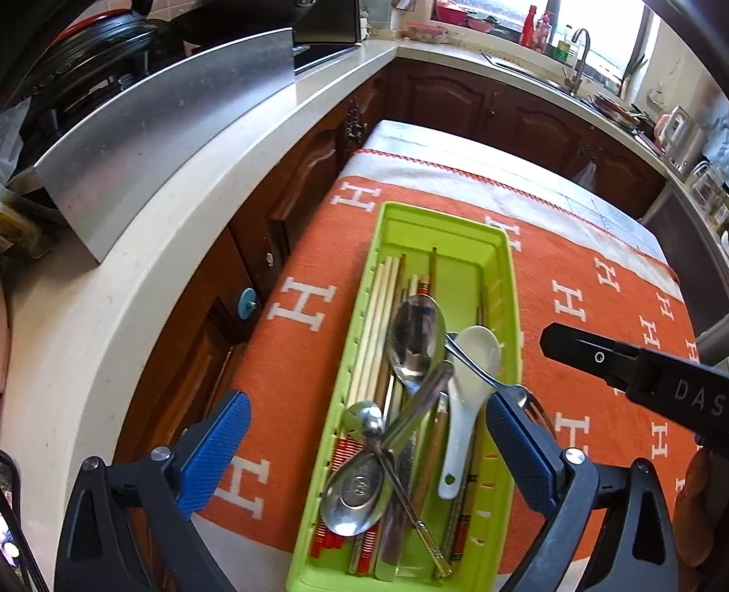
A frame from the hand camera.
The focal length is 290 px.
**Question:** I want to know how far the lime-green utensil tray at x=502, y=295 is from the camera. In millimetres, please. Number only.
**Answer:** 220

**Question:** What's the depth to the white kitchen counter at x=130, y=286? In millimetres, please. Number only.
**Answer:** 127

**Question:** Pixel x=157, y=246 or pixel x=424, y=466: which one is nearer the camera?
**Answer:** pixel x=157, y=246

